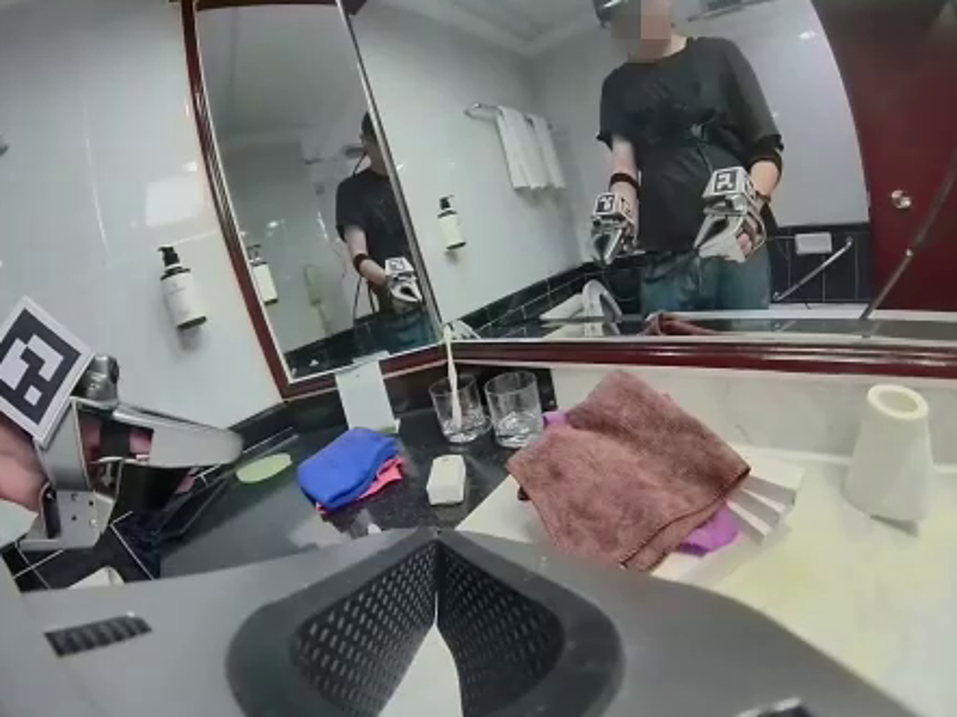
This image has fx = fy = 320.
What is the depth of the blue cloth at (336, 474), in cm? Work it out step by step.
Actual size ≈ 15.4 cm
Edges: (307, 496), (388, 438)
Size in the image = sqrt((388 - 307)^2 + (496 - 438)^2) = 100 px
Distance = focal length * actual size / size in the image = 320 * 15.4 / 100 = 49.3 cm
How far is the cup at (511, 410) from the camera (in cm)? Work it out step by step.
Actual size ≈ 7.4 cm
Edges: (489, 414), (541, 405)
Size in the image = sqrt((541 - 489)^2 + (414 - 405)^2) = 53 px
Distance = focal length * actual size / size in the image = 320 * 7.4 / 53 = 44.7 cm
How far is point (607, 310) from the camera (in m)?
1.344
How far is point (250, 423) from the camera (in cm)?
65.8
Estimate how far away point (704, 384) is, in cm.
31.4
